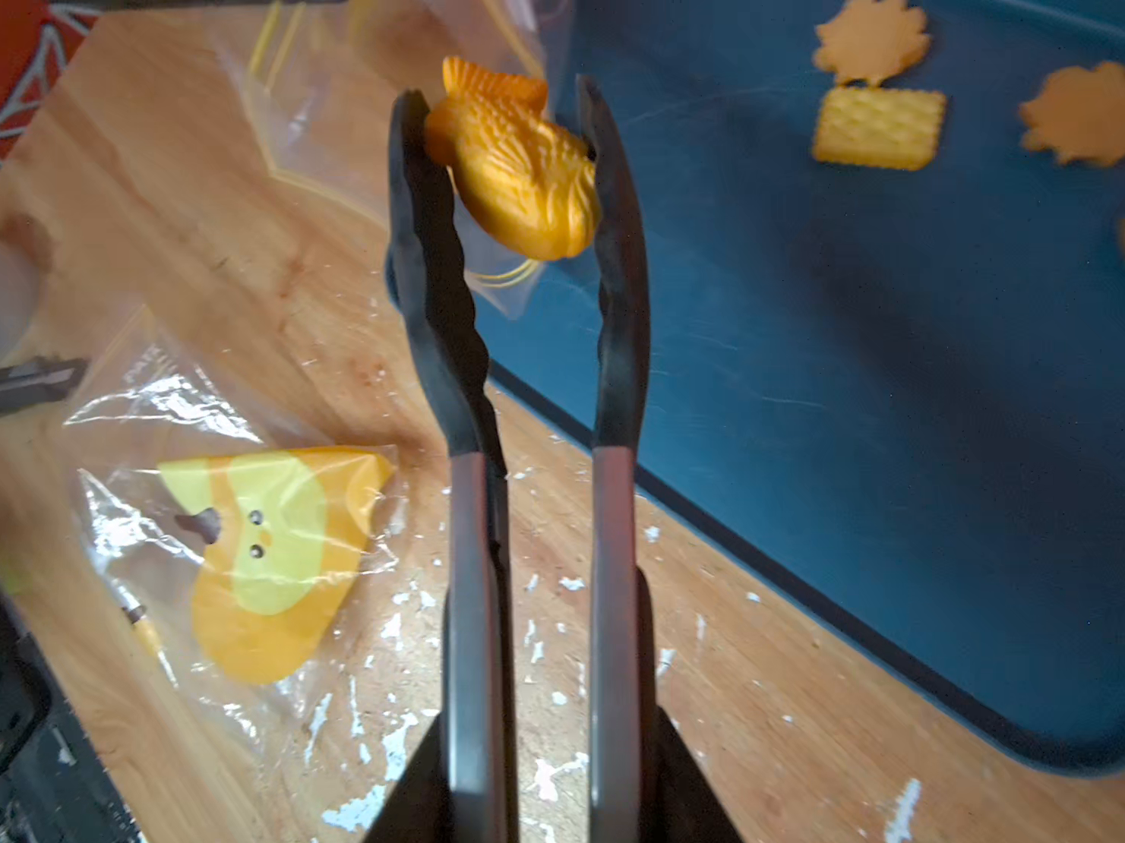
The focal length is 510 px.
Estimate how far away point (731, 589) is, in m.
0.23
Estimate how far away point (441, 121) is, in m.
0.11
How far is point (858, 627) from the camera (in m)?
0.21
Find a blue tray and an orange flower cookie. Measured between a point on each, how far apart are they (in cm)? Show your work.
Blue tray: pixel (985, 457), depth ≈ 20.8 cm
Orange flower cookie: pixel (1096, 115), depth ≈ 20.4 cm
Gap in the image plane ≈ 13.4 cm
Depth gap = 20.8 − 20.4 = 0.4 cm
Total distance = √(gap in the image plane² + depth gap²) = √(13.4² + 0.4²) = 13.4 cm
